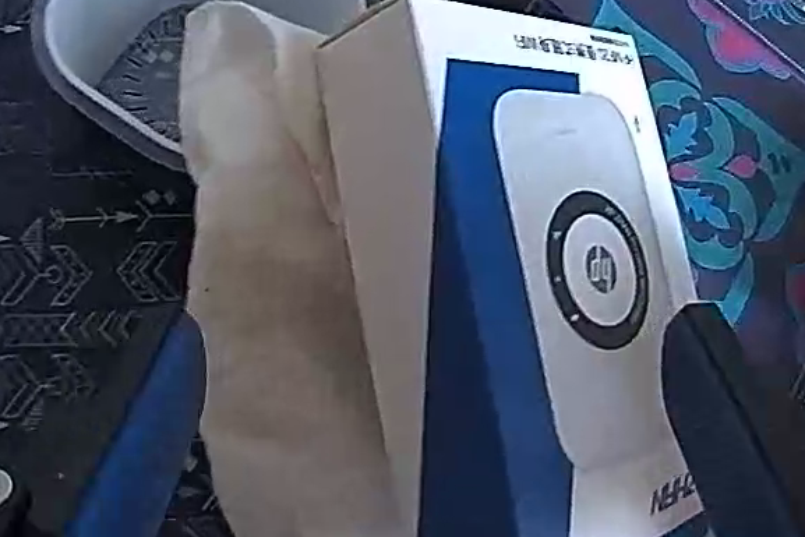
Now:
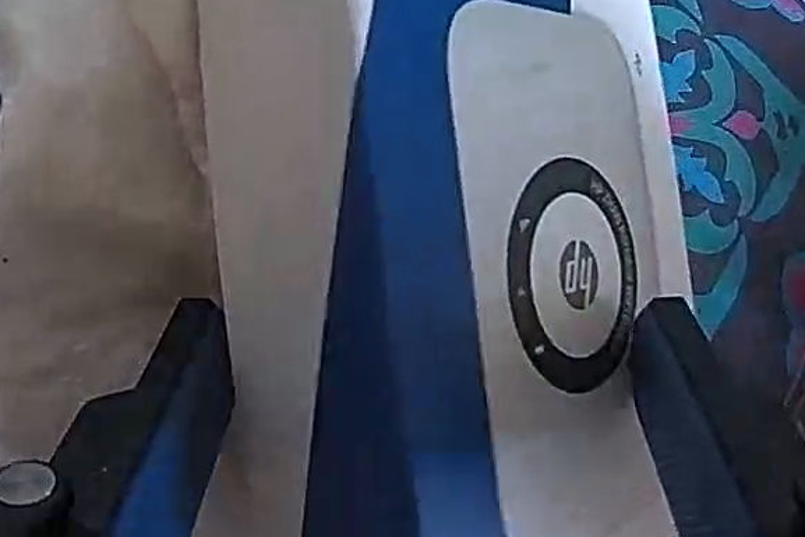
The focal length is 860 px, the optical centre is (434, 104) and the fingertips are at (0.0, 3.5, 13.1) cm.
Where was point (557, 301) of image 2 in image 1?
[586, 286]
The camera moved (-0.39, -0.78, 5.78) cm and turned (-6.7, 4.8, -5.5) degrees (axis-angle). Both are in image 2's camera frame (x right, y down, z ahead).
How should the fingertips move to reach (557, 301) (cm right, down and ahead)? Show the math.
In image 1: (586, 286)
Lens distortion: small
Corrected for the turn = (586, 286) rotated by (6.7, -4.8, 5.5) degrees = (498, 192)
Parallax in y = 192 − 301 = -109 px
Pixels from centre = 192 − 104 = 88 px
Depth = (focal length × move down − pixels from centre × move ahead) / parallax = (860 × (-0.78) − 88 × 5.78) / (-109) = (-670.8 − 508.64) / (-109) = -1179.44 / (-109) = 10.8 cm
Right of the camera = (x − centre x) × depth / focal length = (557 − 434) × 10.8 / 860 = 1.5 cm
Down from the camera = (y − centre y) × depth / focal length = (301 − 104) × 10.8 / 860 = 2.5 cm
Offset = (right, down, depth) − fingertips = (1.5, 2.5, 10.8) − (0.0, 3.5, 13.1) = (1.5, -1.0, -2.3) cm
Is that point where the fingertips would close? maybe
